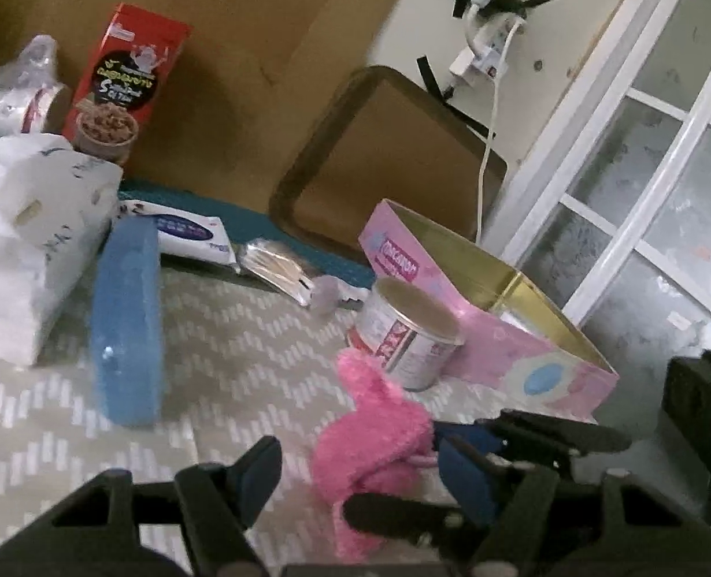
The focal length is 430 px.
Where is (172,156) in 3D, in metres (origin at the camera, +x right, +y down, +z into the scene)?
(-0.232, -0.174, 0.500)

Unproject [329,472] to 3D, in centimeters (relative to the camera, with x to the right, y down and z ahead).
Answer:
(-1.2, 8.1, 17.9)

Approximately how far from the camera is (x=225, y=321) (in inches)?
11.03

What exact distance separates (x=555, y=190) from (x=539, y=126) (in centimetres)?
13.0

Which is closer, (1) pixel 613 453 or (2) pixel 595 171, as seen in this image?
(1) pixel 613 453

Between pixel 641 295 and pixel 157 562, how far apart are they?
2.292 ft

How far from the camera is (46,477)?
0.408ft

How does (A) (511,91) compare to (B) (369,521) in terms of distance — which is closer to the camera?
(B) (369,521)

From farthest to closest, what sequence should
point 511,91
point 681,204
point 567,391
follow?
point 511,91
point 681,204
point 567,391

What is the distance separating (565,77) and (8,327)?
0.889 m

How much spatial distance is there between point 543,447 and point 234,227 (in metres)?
0.379

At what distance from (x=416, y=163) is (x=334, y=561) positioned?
581 mm

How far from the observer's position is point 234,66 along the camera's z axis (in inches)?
18.66

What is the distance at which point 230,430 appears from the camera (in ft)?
0.663

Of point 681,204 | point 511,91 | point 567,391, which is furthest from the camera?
point 511,91

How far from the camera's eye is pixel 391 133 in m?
0.602

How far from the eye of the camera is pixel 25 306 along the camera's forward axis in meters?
0.146

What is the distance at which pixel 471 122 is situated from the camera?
0.677m

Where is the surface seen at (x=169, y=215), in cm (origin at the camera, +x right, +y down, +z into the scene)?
(-14.7, -6.1, 31.9)

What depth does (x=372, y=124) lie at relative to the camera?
0.583m

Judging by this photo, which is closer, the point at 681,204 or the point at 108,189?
the point at 108,189

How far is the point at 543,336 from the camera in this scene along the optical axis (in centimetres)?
57.0

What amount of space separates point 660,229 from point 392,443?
2.031ft
